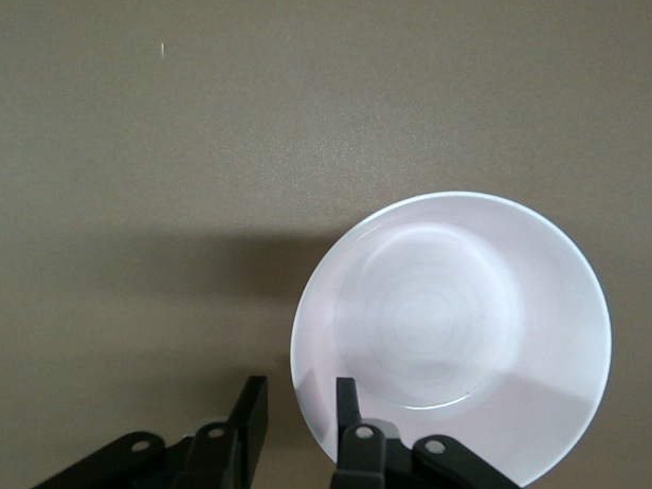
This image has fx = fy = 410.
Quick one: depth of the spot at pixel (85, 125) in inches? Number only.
7.3
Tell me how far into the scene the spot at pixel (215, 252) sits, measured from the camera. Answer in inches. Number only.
7.6
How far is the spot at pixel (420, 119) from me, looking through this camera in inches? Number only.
7.3
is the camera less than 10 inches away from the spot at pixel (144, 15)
Yes
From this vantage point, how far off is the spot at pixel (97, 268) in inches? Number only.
7.6
